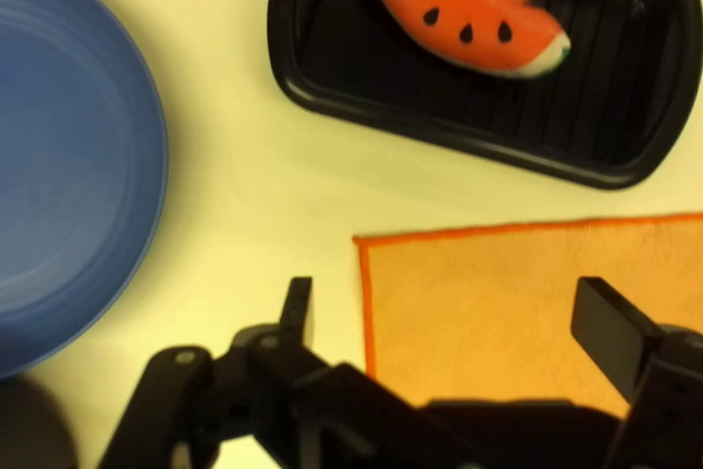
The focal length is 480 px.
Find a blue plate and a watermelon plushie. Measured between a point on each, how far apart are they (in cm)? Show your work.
Blue plate: at (22, 146), depth ≈ 29.6 cm
Watermelon plushie: at (483, 34), depth ≈ 26.3 cm
Difference in the image plane ≈ 27.8 cm
Depth difference = 29.6 − 26.3 = 3.3 cm
Straight-line distance = √(difference in the image plane² + depth difference²) = √(27.8² + 3.3²) = 28.0 cm
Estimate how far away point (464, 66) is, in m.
0.28
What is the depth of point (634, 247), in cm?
30.6
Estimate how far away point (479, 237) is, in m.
0.30
